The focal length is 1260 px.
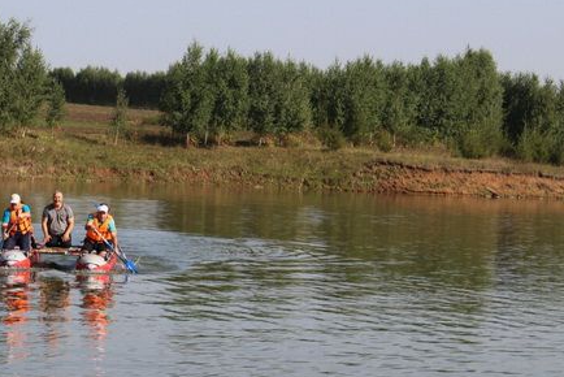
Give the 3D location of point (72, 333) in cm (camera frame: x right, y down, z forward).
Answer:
(-448, 310, 2659)

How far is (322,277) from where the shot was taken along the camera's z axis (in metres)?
40.8

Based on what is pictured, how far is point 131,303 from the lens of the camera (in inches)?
1273

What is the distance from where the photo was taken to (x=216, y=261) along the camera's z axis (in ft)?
147

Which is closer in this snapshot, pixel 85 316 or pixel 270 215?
pixel 85 316

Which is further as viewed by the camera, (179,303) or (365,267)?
(365,267)

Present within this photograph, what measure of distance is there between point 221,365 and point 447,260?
27.0 m

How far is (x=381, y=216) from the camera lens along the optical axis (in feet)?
256

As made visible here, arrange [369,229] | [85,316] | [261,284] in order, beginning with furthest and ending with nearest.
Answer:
1. [369,229]
2. [261,284]
3. [85,316]

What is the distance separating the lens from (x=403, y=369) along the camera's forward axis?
78.6 ft

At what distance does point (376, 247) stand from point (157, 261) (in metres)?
13.7

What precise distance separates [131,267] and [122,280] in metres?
2.00

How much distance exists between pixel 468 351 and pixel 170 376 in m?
7.63

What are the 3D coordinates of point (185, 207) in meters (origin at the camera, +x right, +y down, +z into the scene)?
(-5.98, 1.16, 77.58)

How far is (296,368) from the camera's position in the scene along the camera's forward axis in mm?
23560

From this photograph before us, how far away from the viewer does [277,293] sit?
36.1 metres

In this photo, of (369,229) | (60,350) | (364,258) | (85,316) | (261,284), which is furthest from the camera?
(369,229)

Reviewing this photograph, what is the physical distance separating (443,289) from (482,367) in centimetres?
1430

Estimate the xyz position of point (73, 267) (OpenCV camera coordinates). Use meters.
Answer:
(-6.45, 2.43, 38.62)

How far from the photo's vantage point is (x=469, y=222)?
76473mm

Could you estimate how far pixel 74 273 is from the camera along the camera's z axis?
38.0 m

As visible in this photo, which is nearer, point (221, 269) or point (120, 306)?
point (120, 306)

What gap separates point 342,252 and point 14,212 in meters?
15.7
